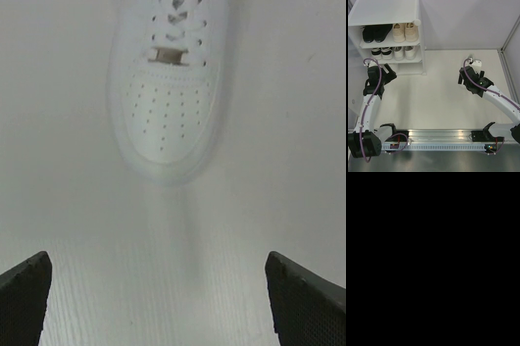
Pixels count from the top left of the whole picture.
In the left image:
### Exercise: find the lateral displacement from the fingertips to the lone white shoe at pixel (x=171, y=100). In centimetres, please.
Right: 1.0 centimetres

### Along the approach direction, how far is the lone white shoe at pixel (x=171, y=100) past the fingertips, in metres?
0.159 metres

